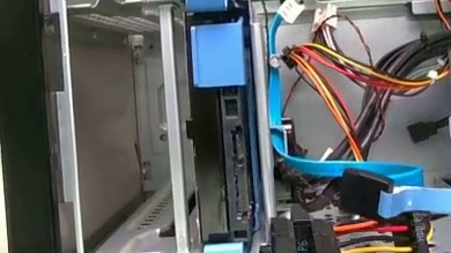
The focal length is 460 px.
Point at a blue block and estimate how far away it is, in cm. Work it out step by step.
Position in the image: (219, 45)
Edge pixels: (216, 25), (220, 87)
Apparent span = √((220 − 216)² + (87 − 25)²) = 62 px
Physical span ≈ 2.6 cm
Depth = focal length × physical span / apparent span = 460 × 2.6 / 62 = 19.3 cm
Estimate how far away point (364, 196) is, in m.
0.15
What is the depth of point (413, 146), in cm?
35.0
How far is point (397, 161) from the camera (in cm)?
35.1
